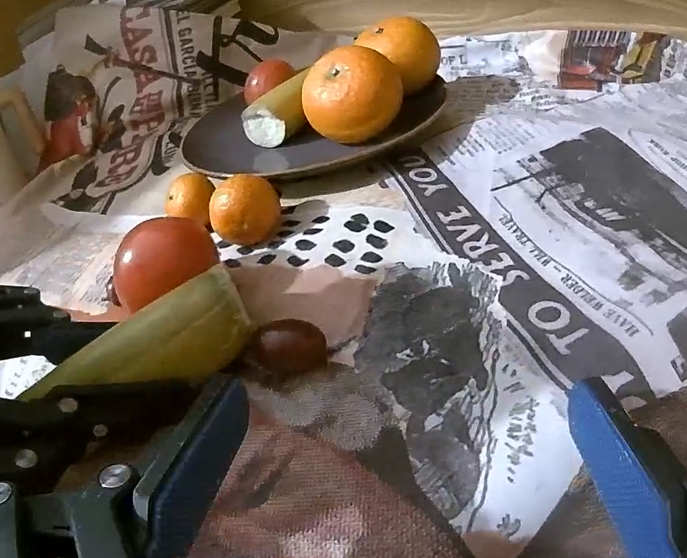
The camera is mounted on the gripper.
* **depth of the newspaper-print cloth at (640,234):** 17.8 cm.
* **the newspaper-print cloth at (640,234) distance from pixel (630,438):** 14.1 cm.
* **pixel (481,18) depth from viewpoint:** 36.4 cm.
